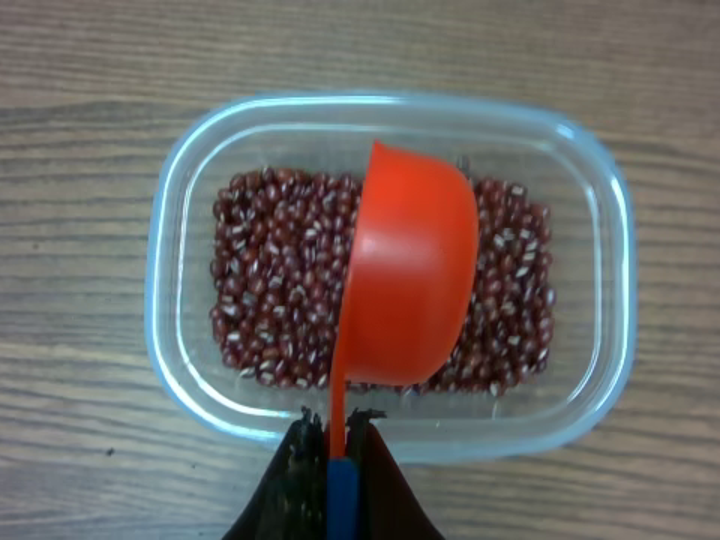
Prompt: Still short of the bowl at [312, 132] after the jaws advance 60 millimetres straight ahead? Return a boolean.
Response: True

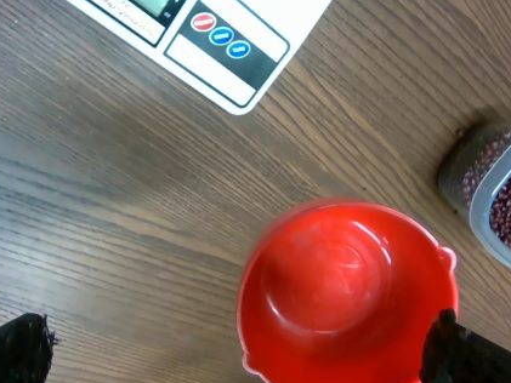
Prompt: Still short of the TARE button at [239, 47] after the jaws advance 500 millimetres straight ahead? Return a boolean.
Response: False

